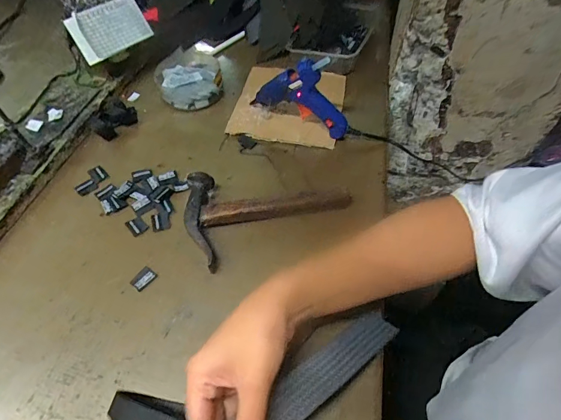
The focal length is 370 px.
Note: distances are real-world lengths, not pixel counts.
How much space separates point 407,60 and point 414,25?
0.075 metres

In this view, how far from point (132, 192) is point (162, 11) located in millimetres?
600

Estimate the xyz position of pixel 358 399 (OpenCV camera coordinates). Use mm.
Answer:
(66, 159, 315)

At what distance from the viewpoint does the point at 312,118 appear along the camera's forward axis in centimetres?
51.5

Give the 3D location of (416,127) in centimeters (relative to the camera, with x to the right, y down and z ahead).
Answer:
(20.3, -12.3, 55.7)

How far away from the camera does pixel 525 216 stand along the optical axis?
27.9 centimetres

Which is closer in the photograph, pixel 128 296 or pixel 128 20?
pixel 128 296

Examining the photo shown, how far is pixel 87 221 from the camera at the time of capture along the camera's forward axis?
0.440 m

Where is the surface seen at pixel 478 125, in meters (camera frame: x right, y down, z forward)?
(0.266, -0.114, 0.503)

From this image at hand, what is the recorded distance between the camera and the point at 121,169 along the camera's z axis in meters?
0.487

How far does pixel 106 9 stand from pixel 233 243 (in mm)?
399

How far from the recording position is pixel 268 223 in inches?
16.79

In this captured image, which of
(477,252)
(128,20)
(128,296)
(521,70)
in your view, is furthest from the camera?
(128,20)

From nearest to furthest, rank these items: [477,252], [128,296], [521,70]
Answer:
1. [477,252]
2. [128,296]
3. [521,70]

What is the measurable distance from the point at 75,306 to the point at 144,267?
0.242 ft

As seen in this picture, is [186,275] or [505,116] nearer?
[186,275]

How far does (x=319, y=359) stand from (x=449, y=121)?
37.0 centimetres

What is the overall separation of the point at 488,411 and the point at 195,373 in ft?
0.687

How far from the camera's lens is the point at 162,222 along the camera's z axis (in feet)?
1.434

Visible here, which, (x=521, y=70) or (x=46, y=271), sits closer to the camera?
(x=46, y=271)

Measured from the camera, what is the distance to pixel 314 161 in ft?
1.648

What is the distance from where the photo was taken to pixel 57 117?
532 mm

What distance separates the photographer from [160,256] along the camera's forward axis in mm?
409
